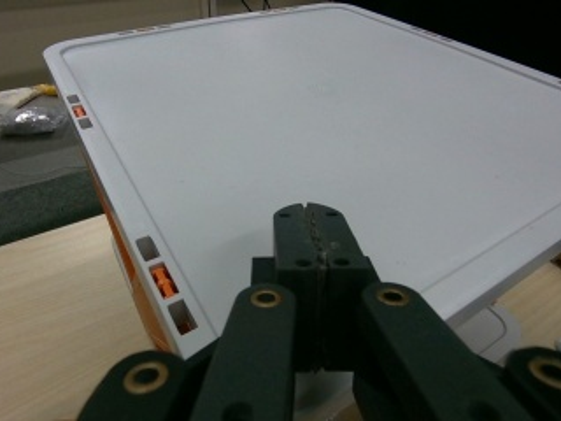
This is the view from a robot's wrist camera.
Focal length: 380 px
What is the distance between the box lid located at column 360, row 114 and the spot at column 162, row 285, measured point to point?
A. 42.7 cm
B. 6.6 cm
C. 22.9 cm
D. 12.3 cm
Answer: D.
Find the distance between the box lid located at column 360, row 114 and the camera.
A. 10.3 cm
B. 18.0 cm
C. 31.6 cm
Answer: B.
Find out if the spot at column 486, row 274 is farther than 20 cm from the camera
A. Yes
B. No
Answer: B.
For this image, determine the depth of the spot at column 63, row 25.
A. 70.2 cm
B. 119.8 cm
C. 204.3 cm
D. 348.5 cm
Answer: B.
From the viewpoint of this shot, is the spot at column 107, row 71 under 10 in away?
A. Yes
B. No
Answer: A.
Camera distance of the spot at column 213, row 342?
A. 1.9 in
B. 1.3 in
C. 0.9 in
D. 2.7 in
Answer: D.
